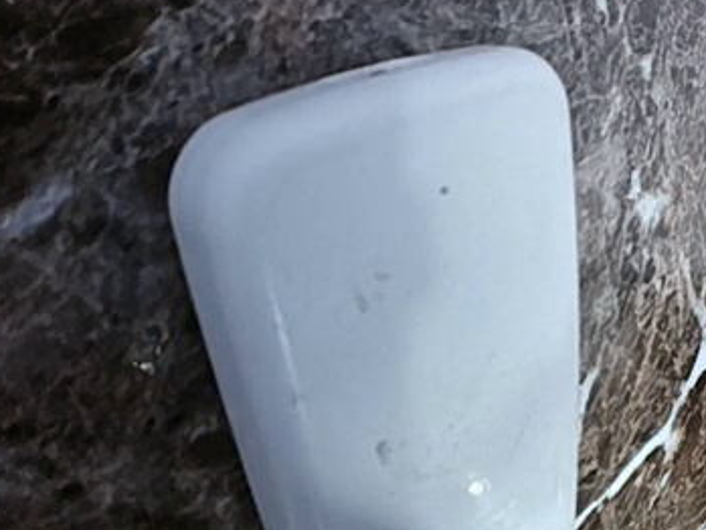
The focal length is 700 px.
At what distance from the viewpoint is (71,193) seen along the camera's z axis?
6.9 centimetres

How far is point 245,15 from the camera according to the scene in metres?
0.077

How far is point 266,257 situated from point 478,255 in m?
0.028

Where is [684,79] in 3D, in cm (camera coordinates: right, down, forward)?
(7.5, -4.1, 14.1)

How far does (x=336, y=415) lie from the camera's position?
0.074 metres

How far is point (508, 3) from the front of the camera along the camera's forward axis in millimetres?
102

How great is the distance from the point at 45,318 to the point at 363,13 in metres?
0.054

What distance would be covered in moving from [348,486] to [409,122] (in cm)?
4.2

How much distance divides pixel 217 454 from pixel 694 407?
154mm

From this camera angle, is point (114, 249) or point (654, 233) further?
point (654, 233)

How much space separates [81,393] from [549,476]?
2.85 inches

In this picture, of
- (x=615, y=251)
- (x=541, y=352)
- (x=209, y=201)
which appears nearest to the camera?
(x=209, y=201)

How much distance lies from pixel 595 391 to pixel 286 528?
0.291 ft

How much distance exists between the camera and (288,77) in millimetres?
82

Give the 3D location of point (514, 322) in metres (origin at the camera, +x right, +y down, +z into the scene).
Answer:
(0.021, 0.008, 0.089)

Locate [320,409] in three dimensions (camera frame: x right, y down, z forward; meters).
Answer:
(-0.003, 0.015, 0.073)

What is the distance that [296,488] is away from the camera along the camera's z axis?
0.076 meters

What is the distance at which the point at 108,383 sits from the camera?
7.7 cm

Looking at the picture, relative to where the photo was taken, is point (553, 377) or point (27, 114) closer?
point (27, 114)

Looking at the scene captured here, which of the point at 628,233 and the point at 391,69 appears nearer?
the point at 391,69

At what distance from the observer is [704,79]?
0.484ft

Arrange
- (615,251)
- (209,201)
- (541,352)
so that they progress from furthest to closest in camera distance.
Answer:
(615,251)
(541,352)
(209,201)

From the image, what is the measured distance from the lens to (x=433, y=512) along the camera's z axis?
89 millimetres
